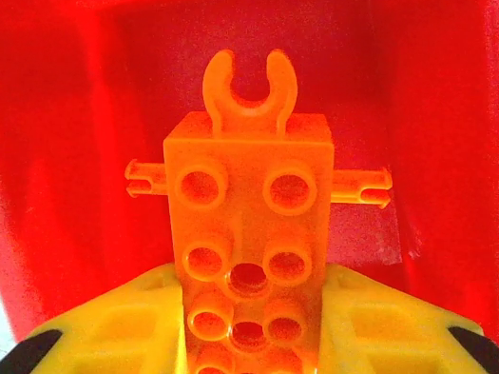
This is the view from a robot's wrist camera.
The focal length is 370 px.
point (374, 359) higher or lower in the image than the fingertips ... lower
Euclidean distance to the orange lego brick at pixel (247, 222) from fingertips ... 2.8 cm
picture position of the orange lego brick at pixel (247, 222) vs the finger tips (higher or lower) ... higher
